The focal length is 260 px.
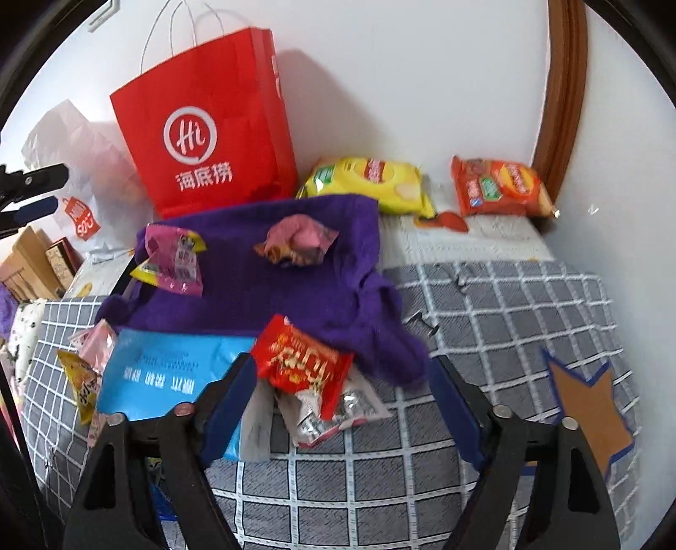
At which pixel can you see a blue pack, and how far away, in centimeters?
[165, 372], 14.8 centimeters

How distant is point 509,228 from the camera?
13.07 inches

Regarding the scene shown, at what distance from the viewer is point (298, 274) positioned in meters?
0.278

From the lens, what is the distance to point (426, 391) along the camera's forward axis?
0.618ft

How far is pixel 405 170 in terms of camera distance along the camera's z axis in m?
0.358

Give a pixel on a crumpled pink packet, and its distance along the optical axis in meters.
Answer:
[296,240], 0.256 meters

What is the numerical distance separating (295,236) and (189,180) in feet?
0.667

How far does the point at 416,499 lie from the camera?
134mm

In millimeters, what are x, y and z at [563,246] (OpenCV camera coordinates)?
(428, -80, 366)

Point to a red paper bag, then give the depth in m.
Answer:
(211, 126), 0.243 m

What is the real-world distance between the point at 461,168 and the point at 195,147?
1.307 feet

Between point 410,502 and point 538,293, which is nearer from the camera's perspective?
point 410,502

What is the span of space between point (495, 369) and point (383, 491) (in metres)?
0.137

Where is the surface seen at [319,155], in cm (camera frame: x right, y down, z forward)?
(-4.0, -21.9, 39.1)

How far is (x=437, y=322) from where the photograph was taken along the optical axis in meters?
0.226

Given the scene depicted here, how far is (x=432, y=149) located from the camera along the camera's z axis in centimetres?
38.1

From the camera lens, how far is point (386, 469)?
0.153 m

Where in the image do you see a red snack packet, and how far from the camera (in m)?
[300, 364], 0.161 m

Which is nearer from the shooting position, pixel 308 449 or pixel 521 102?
pixel 308 449

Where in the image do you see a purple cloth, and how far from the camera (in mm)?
(262, 287), 270 mm

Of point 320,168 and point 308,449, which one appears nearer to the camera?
point 308,449

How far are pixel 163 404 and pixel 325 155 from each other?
1.328ft
